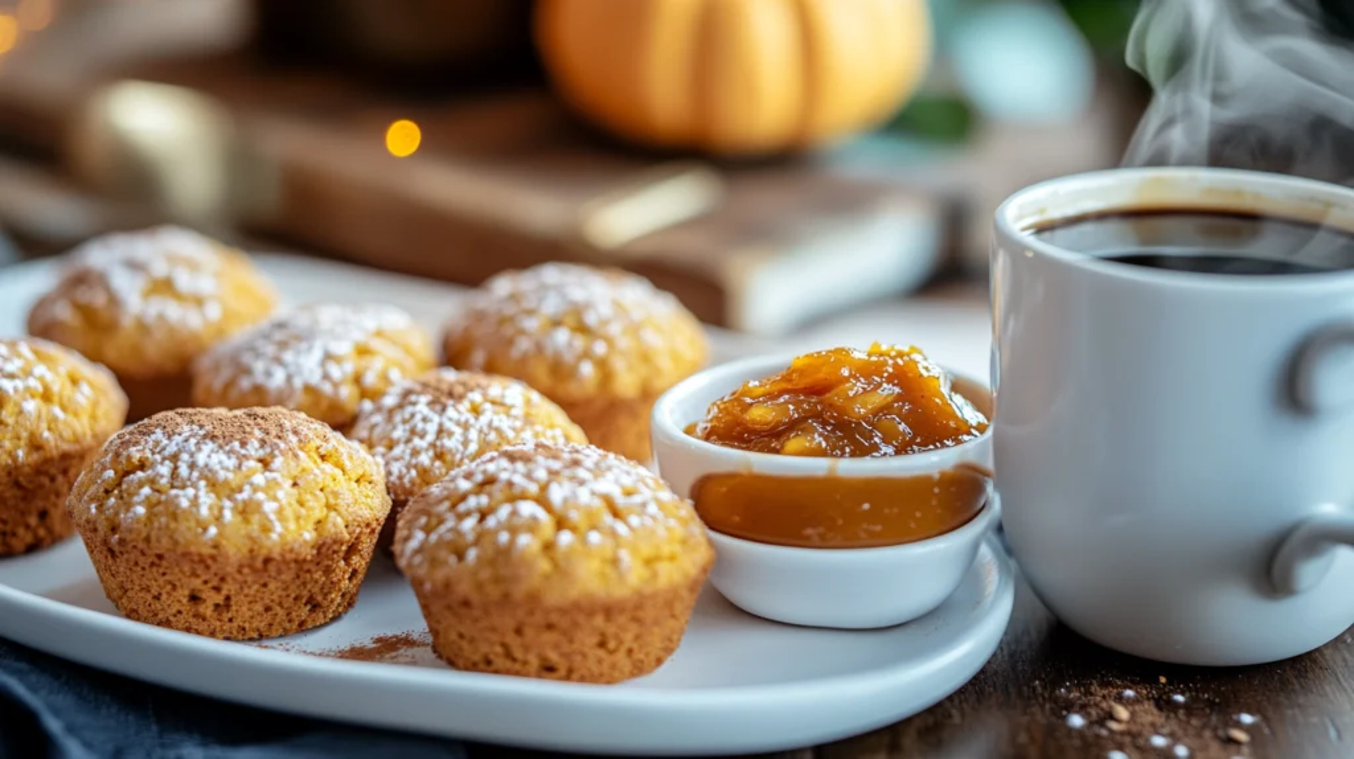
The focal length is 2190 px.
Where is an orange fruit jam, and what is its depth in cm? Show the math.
Pixel: (845, 409)
Edges: (688, 430), (969, 403)
Size in the image = √((969 − 688)² + (430 − 403)²) = 282 px
Physical size ≈ 6.2 cm
Depth = focal length × physical size ÷ size in the image = 2190 × 6.2 ÷ 282 = 48.1 cm
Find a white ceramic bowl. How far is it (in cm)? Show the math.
Pixel: (820, 567)
Edges: (652, 426), (957, 586)
Size in the image = √((957 − 652)² + (586 − 426)²) = 344 px
Physical size ≈ 7.4 cm
Depth = focal length × physical size ÷ size in the image = 2190 × 7.4 ÷ 344 = 47.1 cm
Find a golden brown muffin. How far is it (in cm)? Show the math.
Pixel: (230, 520)
Edges: (70, 515), (382, 522)
Size in the image = √((382 − 70)² + (522 − 515)²) = 312 px
Physical size ≈ 6.7 cm
Depth = focal length × physical size ÷ size in the image = 2190 × 6.7 ÷ 312 = 47.0 cm
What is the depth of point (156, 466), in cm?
47.4
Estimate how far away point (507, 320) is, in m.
0.594
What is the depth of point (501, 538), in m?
0.442
